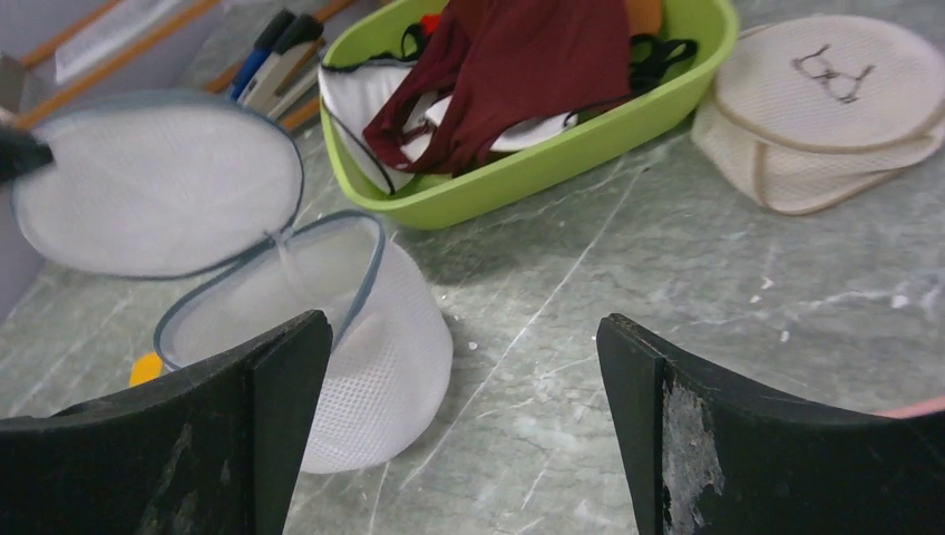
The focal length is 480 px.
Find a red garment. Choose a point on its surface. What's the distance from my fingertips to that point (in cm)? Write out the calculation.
Where the fingertips would meet: pixel (462, 326), depth: about 14.9 cm
Red garment: pixel (539, 67), depth: about 41.2 cm
Forward = object depth - fingertip depth = 41.2 - 14.9 = 26.3 cm
Right of the fingertips: about 5.6 cm
Down from the fingertips: about -18.8 cm
Straight-line distance = sqrt(forward^2 + right^2 + down^2) = sqrt(26.3^2 + 5.6^2 + (-18.8)^2) = 32.8 cm
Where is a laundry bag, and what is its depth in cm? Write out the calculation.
Location: (162, 201)
Edges: (72, 112), (426, 426)
Size in pixels = sqrt((426 - 72)^2 + (426 - 112)^2) = 473 px
True size: about 28.0 cm
Distance = focal length * true size / size in pixels = 480 * 28.0 / 473 = 28.4 cm
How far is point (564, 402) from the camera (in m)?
0.354
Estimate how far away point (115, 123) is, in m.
0.250
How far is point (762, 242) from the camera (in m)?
0.365
